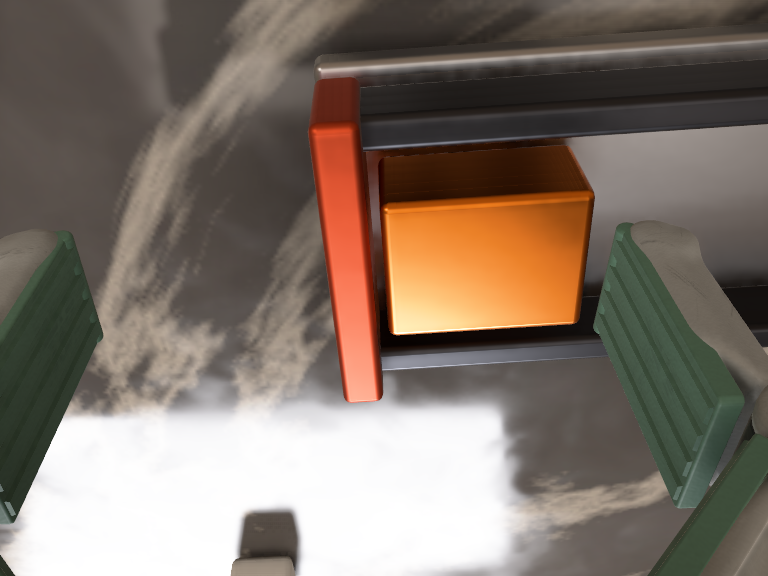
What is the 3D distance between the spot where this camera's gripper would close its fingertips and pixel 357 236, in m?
0.017

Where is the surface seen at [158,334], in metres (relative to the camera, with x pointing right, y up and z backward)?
(-0.068, -0.014, -0.217)

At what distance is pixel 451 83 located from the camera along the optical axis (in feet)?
0.510

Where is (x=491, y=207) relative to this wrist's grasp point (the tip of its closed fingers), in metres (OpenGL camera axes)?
(0.029, 0.015, -0.014)

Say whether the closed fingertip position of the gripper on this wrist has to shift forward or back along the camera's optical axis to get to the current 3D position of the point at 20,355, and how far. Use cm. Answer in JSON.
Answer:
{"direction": "back", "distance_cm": 2.8}

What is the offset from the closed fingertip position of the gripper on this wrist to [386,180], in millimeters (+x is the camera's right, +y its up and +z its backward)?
(7, 22, -22)

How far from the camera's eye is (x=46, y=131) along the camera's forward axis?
17.8 cm

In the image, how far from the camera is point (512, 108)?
5.67 inches

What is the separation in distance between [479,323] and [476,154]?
0.127 ft

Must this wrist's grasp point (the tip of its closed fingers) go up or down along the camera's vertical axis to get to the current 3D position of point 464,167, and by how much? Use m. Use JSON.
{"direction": "up", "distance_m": 0.025}

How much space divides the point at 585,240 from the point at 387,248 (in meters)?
0.043

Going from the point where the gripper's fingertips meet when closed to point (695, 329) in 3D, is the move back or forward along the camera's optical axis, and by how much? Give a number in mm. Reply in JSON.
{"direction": "back", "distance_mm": 30}

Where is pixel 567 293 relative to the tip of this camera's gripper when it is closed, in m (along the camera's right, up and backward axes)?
(0.048, -0.003, -0.028)

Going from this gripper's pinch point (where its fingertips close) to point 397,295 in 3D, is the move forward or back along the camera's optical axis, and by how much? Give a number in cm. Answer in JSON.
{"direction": "forward", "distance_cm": 2.7}

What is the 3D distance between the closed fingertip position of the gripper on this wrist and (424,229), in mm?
25

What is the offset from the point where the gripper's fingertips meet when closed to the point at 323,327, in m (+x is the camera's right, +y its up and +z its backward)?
(-0.012, -0.014, -0.081)

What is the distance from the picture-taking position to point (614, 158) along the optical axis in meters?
0.170

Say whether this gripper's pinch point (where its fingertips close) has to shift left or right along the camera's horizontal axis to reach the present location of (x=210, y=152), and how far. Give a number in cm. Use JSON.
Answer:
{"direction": "left", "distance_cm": 3.7}

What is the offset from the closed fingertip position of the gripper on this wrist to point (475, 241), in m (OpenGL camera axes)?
(0.026, 0.008, -0.018)
